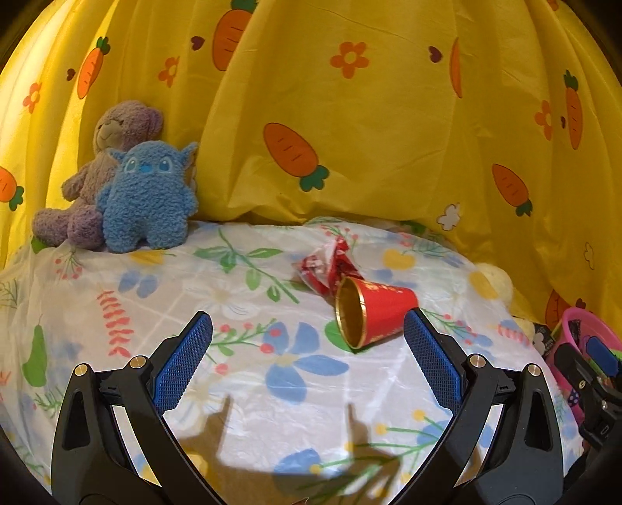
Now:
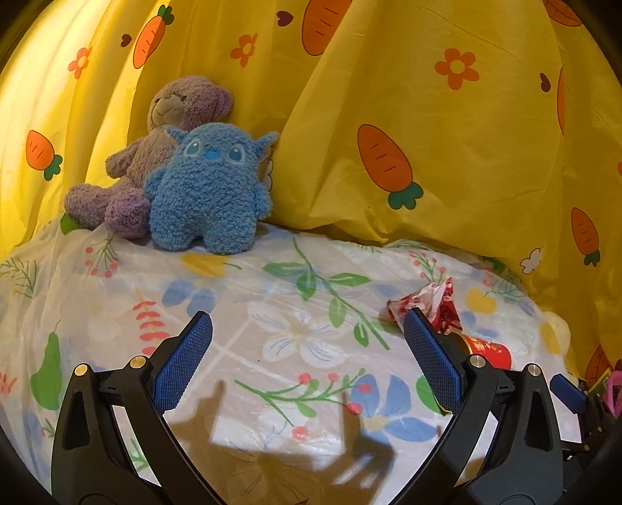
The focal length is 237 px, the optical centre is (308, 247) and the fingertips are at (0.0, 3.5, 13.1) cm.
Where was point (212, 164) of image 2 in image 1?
[146, 176]
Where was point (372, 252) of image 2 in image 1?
[286, 229]
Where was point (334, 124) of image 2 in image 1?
[237, 128]
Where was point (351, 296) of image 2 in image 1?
[265, 266]
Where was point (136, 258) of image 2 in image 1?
[96, 261]
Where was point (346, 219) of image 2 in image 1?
[260, 205]
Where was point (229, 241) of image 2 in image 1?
[166, 236]
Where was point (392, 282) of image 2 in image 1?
[304, 251]
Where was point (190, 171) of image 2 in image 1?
[130, 184]
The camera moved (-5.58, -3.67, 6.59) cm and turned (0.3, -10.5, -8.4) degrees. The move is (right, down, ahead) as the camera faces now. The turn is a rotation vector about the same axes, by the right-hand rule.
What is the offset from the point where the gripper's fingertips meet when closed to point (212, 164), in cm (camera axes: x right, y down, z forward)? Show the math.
In image 1: (146, 176)
Lens distortion: too large to triangulate
Depth ~ 29.1 cm
Right of the camera ~ -13.0 cm
Down from the camera ~ -11.4 cm
From the fingertips = (right, down, depth) - fingertips = (-13.0, -11.4, 29.1) - (0.0, 3.5, 13.1) = (-13.0, -14.9, 16.0) cm
Between the fingers? no
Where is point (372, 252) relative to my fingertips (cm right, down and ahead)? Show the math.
In image 1: (286, 229)
Lens distortion: small
With the camera's turn undone = (286, 229) rotated by (-0.3, 10.5, 8.4) degrees = (332, 230)
Parallax in x = 332 - 372 = -40 px
Pixels from centre = 332 - 308 = 24 px
Depth = (focal length * move right - pixels from centre * move ahead) / parallax = (237 * (-5.58) - 24 * 6.59) / (-40) = (-1322.46 - 158.16) / (-40) = -1480.62 / (-40) = 37.0 cm
Right of the camera ~ 10.3 cm
Down from the camera ~ 0.7 cm
From the fingertips = (right, down, depth) - fingertips = (10.3, 0.7, 37.0) - (0.0, 3.5, 13.1) = (10.3, -2.8, 23.9) cm
Between the fingers? no
